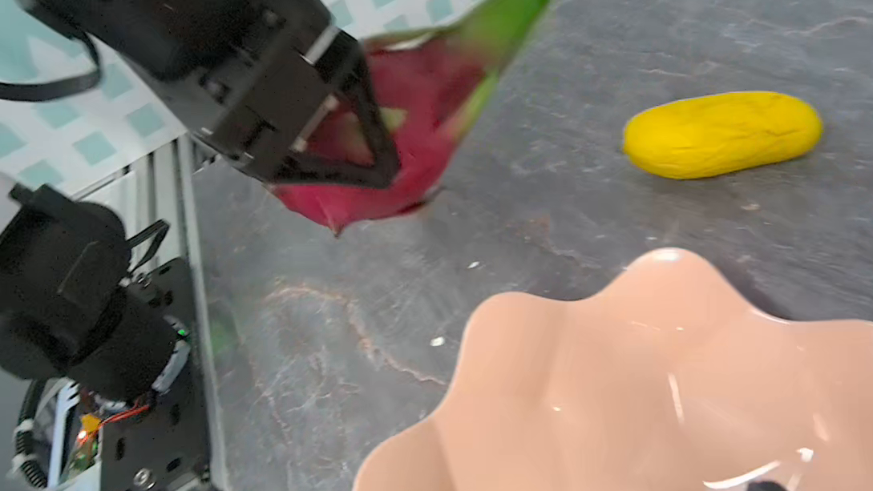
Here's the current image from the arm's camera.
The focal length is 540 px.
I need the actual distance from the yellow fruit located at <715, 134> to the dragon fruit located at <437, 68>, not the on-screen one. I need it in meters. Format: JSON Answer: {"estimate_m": 0.189}
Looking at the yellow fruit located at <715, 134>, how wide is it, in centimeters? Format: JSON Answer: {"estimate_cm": 5.1}
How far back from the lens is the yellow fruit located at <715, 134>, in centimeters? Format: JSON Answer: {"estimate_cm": 35.2}
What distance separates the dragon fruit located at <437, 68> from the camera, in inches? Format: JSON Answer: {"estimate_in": 11.3}
